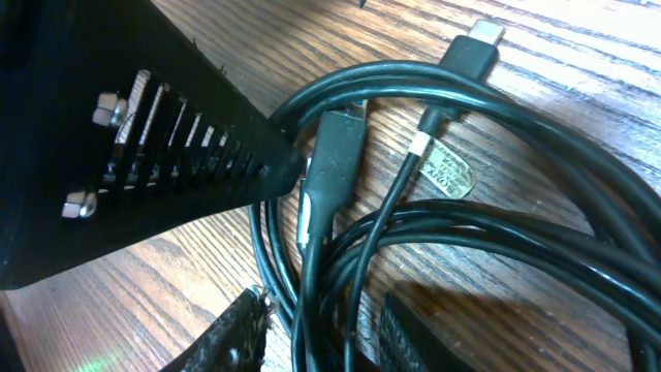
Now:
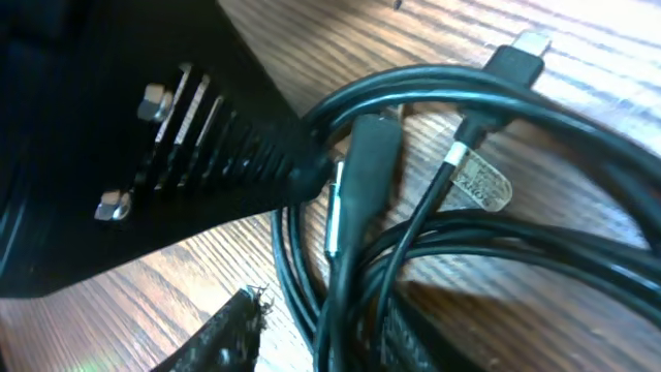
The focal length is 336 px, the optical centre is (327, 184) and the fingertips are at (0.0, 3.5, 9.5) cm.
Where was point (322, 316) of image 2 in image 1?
[298, 304]
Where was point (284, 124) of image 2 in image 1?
[246, 124]
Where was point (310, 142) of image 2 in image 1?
[278, 139]
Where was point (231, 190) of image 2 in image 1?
[202, 187]
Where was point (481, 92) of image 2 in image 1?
[433, 86]
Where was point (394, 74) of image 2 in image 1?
[352, 72]
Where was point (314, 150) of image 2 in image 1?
[283, 147]
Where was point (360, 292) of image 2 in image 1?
[332, 280]
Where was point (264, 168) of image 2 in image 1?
[234, 166]
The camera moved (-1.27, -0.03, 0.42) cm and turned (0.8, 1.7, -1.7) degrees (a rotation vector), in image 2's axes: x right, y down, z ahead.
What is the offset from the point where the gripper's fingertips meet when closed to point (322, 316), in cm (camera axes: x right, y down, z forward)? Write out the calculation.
In image 1: (298, 304)
Lens distortion: small
Without the rotation = (298, 304) rotated by (-0.8, -1.7, 1.7) degrees = (284, 309)
Shift in x = 284 − 322 = -38 px
Pixels from centre = 284 − 327 = -43 px
Depth = (focal length × move right − pixels from centre × move ahead) ÷ shift = (336 × (-1.27) − (-43) × 0.42) ÷ (-38) = (-426.72 − (-18.06)) ÷ (-38) = -408.66 ÷ (-38) = 10.8 cm
Right of the camera = (x − centre x) × depth ÷ focal length = (322 − 327) × 10.8 ÷ 336 = -0.2 cm
Down from the camera = (y − centre y) × depth ÷ focal length = (316 − 184) × 10.8 ÷ 336 = 4.2 cm
Offset = (right, down, depth) − fingertips = (-0.2, 4.2, 10.8) − (0.0, 3.5, 9.5) = (-0.2, 0.7, 1.3) cm
If I closed now, would that point be between the fingertips? maybe
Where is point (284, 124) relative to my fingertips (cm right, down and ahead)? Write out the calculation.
In image 1: (246, 124)
Lens distortion: small
Without the rotation = (246, 124) rotated by (-0.8, -1.7, 1.7) degrees = (237, 126)
Shift in x = 237 − 284 = -47 px
Pixels from centre = 237 − 327 = -90 px
Depth = (focal length × move right − pixels from centre × move ahead) ÷ shift = (336 × (-1.27) − (-90) × 0.42) ÷ (-47) = (-426.72 − (-37.8)) ÷ (-47) = -388.92 ÷ (-47) = 8.3 cm
Right of the camera = (x − centre x) × depth ÷ focal length = (284 − 327) × 8.3 ÷ 336 = -1.1 cm
Down from the camera = (y − centre y) × depth ÷ focal length = (124 − 184) × 8.3 ÷ 336 = -1.5 cm
Offset = (right, down, depth) − fingertips = (-1.1, -1.5, 8.3) − (0.0, 3.5, 9.5) = (-1.1, -5.0, -1.2) cm
If I closed now, would that point be between the fingertips? no
